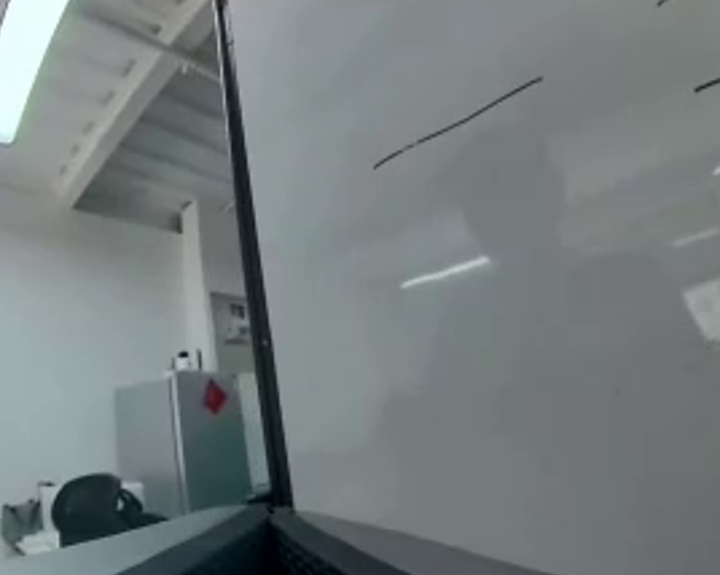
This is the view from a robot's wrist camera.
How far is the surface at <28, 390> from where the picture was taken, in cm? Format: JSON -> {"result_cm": 196.4}
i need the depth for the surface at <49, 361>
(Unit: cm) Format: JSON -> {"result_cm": 214.0}
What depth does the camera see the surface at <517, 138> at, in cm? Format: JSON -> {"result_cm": 24.6}
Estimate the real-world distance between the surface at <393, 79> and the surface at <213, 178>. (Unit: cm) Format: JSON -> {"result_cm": 324.7}
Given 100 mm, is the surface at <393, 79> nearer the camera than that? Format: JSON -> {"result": false}
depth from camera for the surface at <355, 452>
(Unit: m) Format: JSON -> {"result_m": 0.269}
